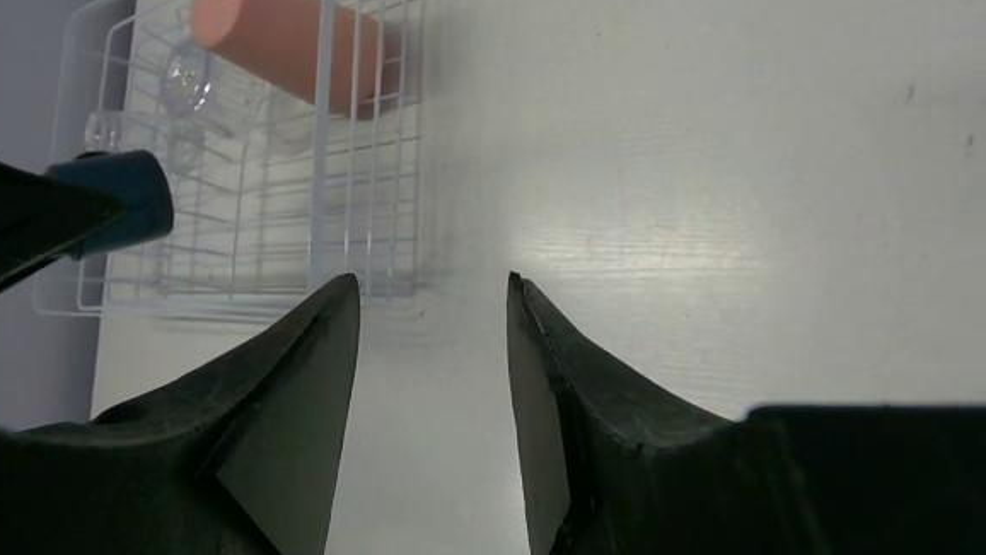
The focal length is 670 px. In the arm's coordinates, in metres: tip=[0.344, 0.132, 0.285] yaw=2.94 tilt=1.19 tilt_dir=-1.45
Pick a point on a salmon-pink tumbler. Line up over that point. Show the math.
Salmon-pink tumbler: at (256, 21)
Spot straight below the gripper: (759, 326)
Error right in the image ≈ -0.266 m
Error up in the image ≈ 0.202 m
Image right, in the arm's axes = (cos(yaw), sin(yaw)) = (cos(2.94), sin(2.94)) = (-0.980, 0.200)
Image up, in the arm's axes = (-sin(yaw), cos(yaw)) = (-0.200, -0.980)
Move = error right × image right + error up × image up = -0.266 × (-0.980, 0.200) + 0.202 × (-0.200, -0.980) = (0.220, -0.251) m
New position = tip + move = (0.344, 0.132) + (0.220, -0.251) = (0.564, -0.119) m
Length of the move = √(0.220² + (-0.251)²) = 0.334 m
Already lined up (within 0.02 m)? 0.334 ≥ 0.02, so no
